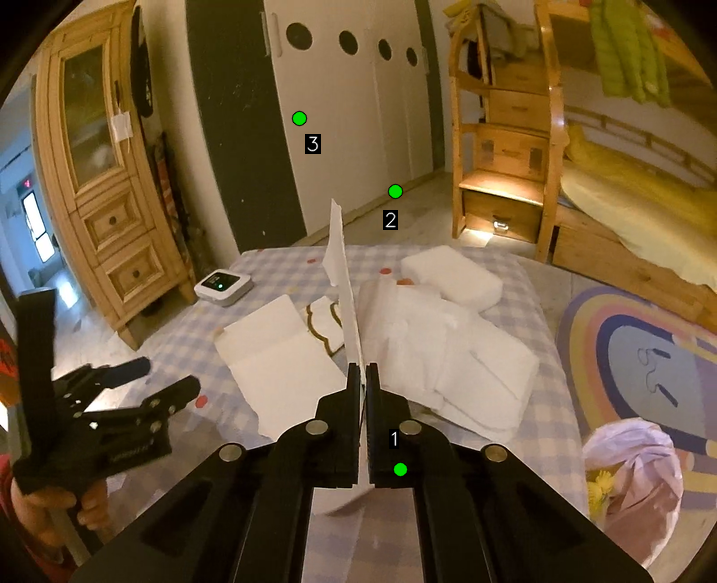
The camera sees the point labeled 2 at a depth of 185.7 centimeters.
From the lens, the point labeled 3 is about 103.9 centimeters away.
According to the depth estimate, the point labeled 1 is 6.5 centimeters from the camera.
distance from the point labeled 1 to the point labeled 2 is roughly 200.1 centimeters
